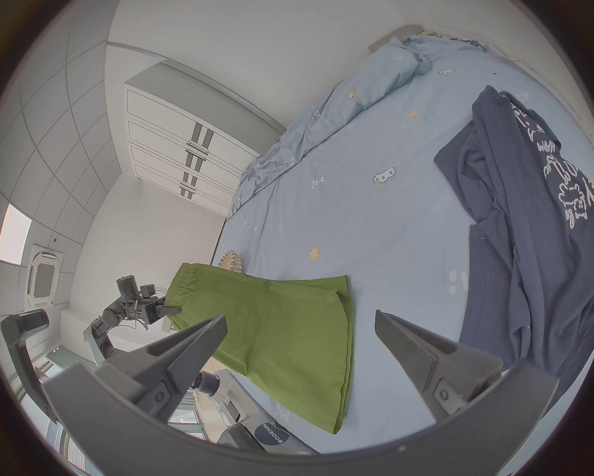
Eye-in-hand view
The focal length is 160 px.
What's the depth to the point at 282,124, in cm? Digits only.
150.8

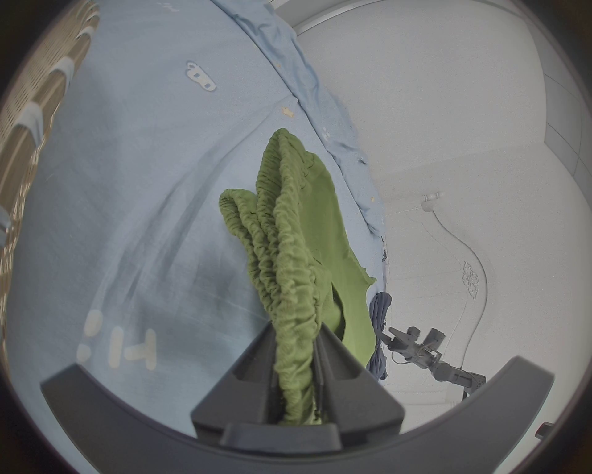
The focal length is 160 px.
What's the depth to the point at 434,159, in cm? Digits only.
120.4

